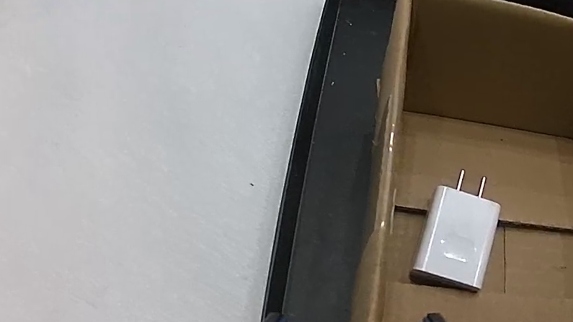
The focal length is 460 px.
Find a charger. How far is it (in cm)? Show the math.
Position in the image: (458, 238)
Endpoints: (444, 286), (469, 193)
Size in the image = sqrt((469 - 444)**2 + (286 - 193)**2) = 96 px
Actual size ~ 4.7 cm
Distance from the camera = focal length * actual size / size in the image = 460 * 4.7 / 96 = 22.5 cm
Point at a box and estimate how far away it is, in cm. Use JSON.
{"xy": [536, 197], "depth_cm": 24.6}
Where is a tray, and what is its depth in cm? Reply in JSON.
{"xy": [300, 185], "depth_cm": 24.6}
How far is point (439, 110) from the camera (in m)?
0.263
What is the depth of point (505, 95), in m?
0.242
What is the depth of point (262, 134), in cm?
27.5
